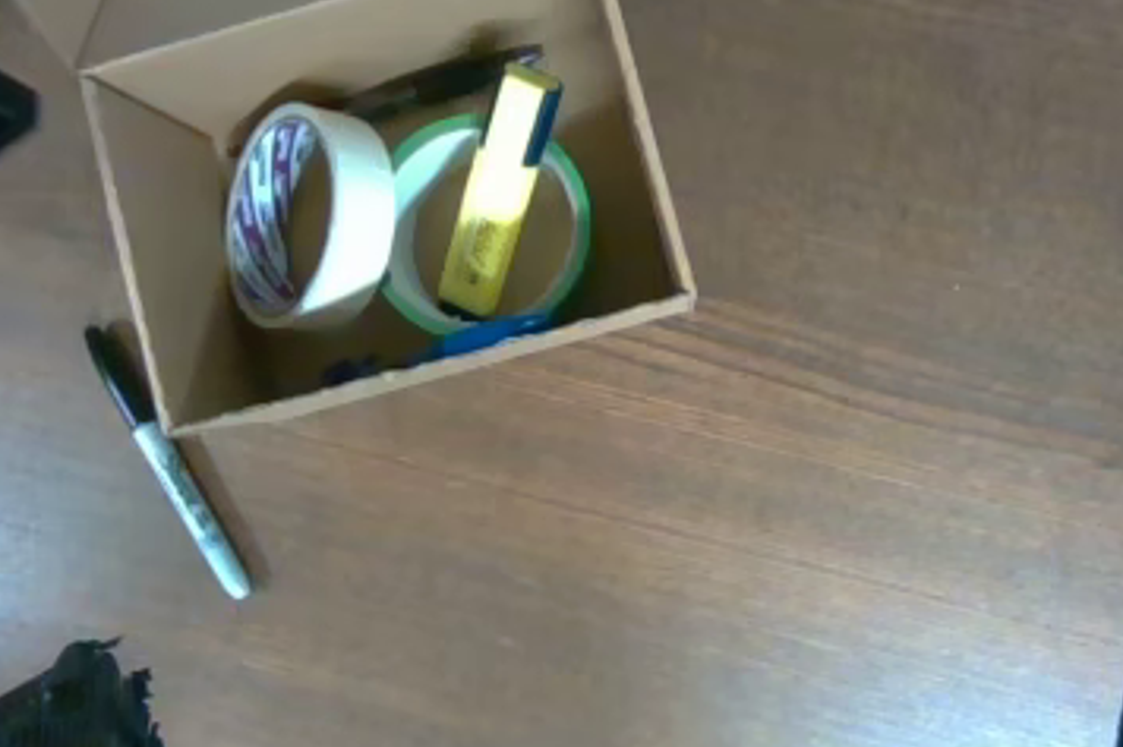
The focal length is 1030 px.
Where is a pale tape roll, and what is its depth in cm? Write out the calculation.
Pixel: (307, 133)
Edge pixels: (309, 105), (309, 326)
Apparent size = 326 - 105 = 221 px
Real size ≈ 8.4 cm
Distance = focal length × real size / apparent size = 1030 × 8.4 / 221 = 39.1 cm
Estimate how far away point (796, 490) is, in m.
0.44
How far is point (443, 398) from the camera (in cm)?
45.1
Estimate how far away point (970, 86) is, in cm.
44.8
